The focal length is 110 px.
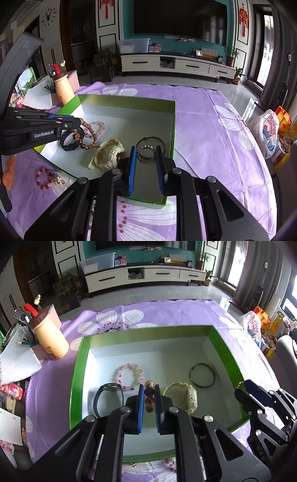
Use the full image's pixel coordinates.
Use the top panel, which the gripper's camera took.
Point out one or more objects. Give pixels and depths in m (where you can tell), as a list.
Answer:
- red bead bracelet (44, 178)
- purple floral cloth (204, 129): 0.275 m
- small dark metal-bead bracelet (146, 154)
- small gold trinket (58, 180): 0.153 m
- brown wooden bead bracelet (87, 136)

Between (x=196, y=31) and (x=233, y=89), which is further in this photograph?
(x=233, y=89)

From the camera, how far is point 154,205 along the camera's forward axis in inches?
4.44

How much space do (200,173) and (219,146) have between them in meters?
0.10

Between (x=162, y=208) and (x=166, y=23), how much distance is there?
2121 mm

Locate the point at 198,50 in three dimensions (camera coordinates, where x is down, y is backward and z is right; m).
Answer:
(-1.212, -1.569, 0.901)

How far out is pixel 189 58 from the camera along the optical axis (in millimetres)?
1489

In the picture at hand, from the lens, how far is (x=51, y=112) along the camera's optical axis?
345 millimetres

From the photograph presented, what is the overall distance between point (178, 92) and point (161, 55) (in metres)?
1.39

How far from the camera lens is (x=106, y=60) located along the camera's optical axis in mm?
1663

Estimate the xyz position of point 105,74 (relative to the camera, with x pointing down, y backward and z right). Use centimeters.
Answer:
(-70.2, -157.6, -63.1)

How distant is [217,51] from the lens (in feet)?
5.03

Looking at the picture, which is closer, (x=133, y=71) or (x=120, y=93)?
(x=120, y=93)

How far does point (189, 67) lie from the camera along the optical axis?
5.244ft

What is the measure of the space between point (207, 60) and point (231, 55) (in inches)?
29.75

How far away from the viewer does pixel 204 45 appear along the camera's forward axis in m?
1.53

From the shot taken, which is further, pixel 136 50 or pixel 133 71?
pixel 133 71

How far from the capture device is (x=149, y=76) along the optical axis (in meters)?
1.76
